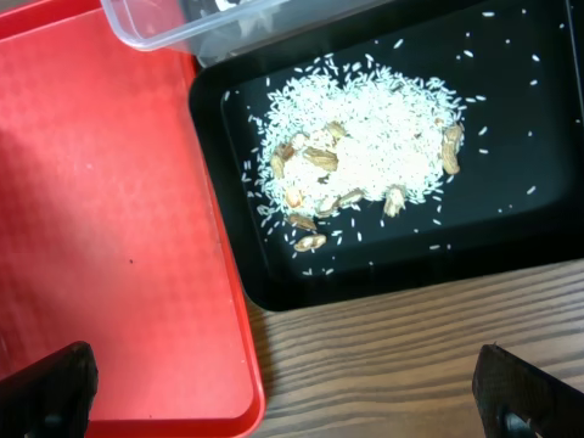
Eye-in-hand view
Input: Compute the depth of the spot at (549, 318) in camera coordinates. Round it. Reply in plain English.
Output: I'd say 30 cm.
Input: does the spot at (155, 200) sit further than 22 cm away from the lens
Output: Yes.
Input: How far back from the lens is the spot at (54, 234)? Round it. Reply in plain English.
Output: 37 cm or so.
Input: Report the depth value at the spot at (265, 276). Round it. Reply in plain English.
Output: About 33 cm.
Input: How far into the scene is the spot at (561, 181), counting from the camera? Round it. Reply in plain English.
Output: 28 cm, roughly.
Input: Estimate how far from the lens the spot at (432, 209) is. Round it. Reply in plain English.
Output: Close to 30 cm.
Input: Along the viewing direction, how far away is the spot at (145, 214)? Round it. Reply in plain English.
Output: The camera is 35 cm from the spot at (145, 214).
